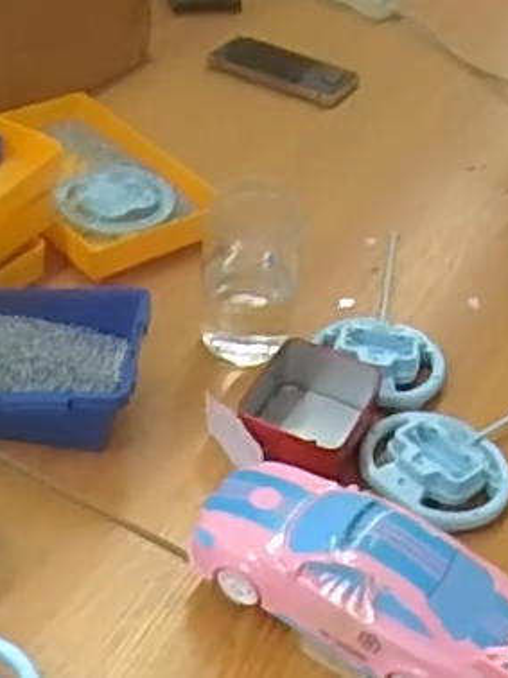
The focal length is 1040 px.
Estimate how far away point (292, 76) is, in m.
1.133
